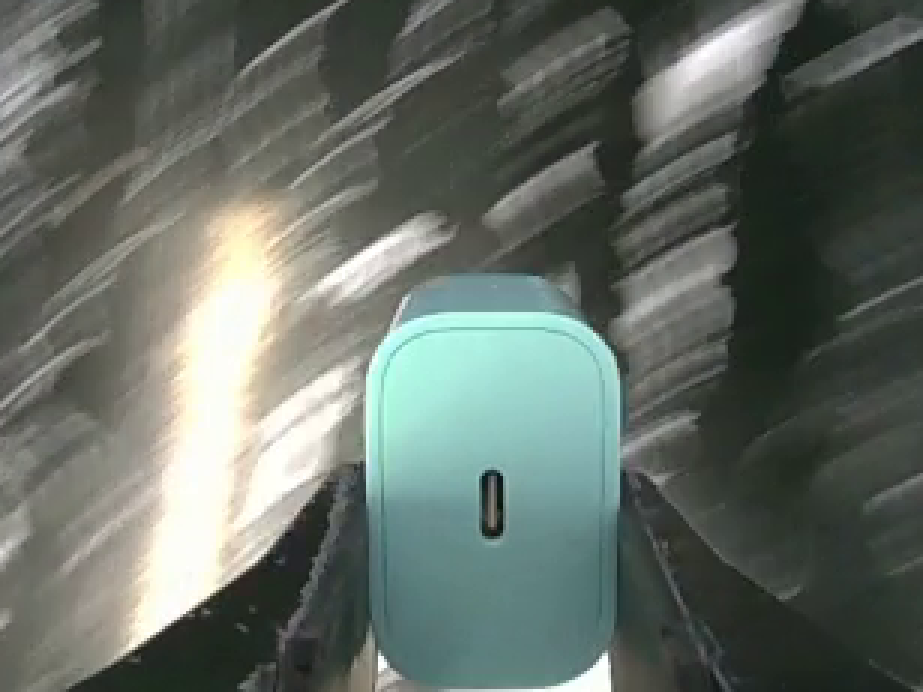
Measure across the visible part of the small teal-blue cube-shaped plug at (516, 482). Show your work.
True size: about 2.7 cm
Opposite edges: (367, 482), (618, 482)
Size in pixels = 618 - 367 = 251 px
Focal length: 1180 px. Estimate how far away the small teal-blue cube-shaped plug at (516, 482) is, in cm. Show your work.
Depth = focal length * true size / size in pixels = 1180 * 2.7 / 251 = 12.7 cm
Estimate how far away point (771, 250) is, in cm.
29.6
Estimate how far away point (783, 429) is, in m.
0.30
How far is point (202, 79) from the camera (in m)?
0.31
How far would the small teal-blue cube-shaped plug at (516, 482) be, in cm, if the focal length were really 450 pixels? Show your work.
Depth = focal length * true size / size in pixels = 450 * 2.7 / 251 = 4.8 cm
